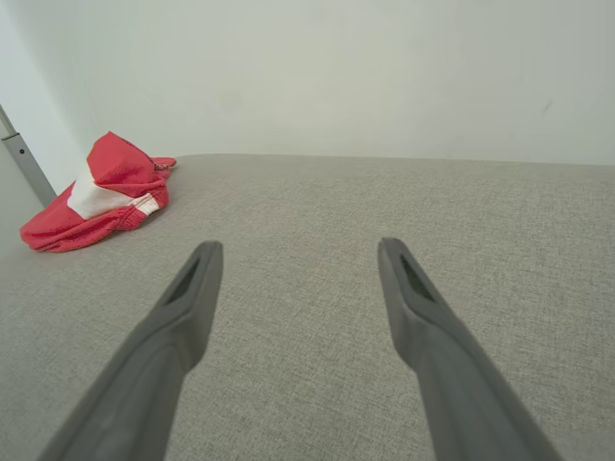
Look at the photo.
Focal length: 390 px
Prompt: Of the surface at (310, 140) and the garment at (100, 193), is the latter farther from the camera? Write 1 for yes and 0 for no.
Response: 0

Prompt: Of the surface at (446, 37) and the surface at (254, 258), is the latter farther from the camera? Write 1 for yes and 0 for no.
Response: 0

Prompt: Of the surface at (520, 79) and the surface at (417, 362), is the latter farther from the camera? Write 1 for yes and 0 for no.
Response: 0

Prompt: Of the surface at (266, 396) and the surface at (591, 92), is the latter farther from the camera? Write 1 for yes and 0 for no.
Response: 1

